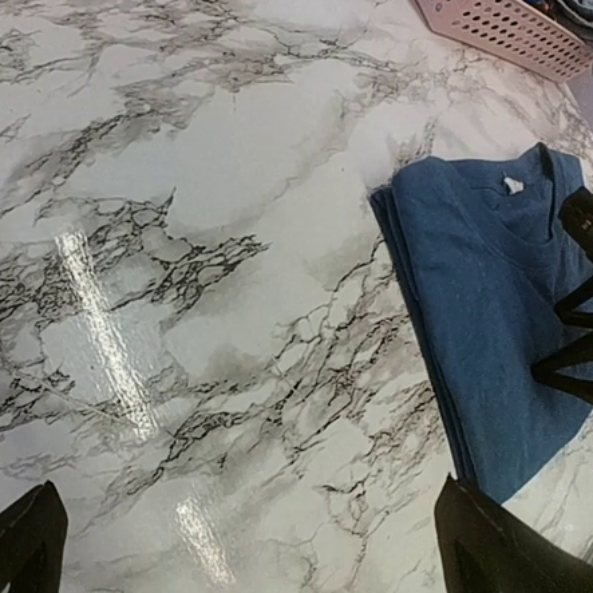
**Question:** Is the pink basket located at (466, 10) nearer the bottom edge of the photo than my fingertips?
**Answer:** no

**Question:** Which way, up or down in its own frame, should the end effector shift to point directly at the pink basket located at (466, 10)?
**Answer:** up

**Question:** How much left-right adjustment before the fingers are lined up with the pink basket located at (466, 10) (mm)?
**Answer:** right by 197

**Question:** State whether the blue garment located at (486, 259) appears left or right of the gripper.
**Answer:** right

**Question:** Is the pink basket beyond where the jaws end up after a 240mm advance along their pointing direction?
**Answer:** yes

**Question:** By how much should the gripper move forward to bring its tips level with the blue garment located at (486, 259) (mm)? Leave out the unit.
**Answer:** 207

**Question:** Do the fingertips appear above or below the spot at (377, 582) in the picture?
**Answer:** above

